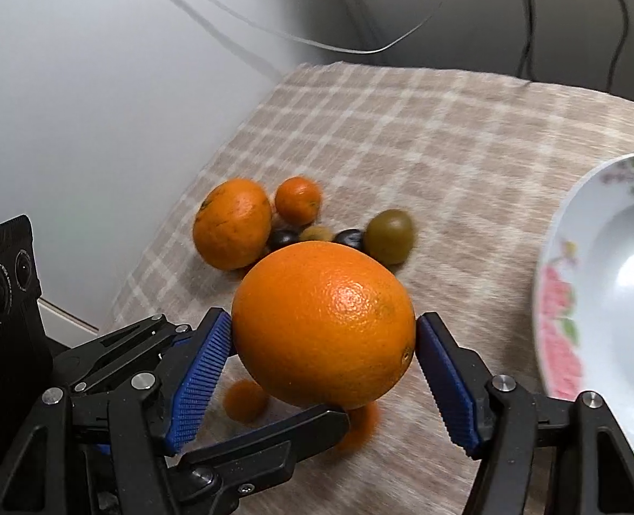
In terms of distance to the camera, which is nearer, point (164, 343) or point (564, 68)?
point (164, 343)

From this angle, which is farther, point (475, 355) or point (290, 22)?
point (290, 22)

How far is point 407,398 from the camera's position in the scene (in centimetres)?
16.3

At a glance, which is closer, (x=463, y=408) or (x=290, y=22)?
(x=463, y=408)

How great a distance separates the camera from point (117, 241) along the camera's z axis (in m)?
0.36

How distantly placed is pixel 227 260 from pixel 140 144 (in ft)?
0.72

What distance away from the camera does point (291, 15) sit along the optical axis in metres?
0.39

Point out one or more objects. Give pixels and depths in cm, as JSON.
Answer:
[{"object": "large orange", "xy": [323, 322], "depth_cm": 9.7}, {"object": "small tangerine", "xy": [299, 200], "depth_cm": 24.5}, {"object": "white flowered plate", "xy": [555, 300], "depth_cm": 12.4}]

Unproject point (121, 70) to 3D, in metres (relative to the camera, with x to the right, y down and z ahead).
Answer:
(-0.222, -0.204, 0.283)

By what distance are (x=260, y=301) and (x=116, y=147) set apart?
328 millimetres

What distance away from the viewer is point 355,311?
99 mm

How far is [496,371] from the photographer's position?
14.7 cm

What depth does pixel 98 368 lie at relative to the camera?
13.4 centimetres

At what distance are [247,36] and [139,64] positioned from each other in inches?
6.03

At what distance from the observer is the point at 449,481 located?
128 millimetres

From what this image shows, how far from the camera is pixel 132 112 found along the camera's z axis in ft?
1.03

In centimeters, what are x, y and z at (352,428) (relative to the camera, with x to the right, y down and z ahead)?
(1.7, 8.3, 14.6)

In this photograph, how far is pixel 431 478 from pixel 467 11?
0.49m
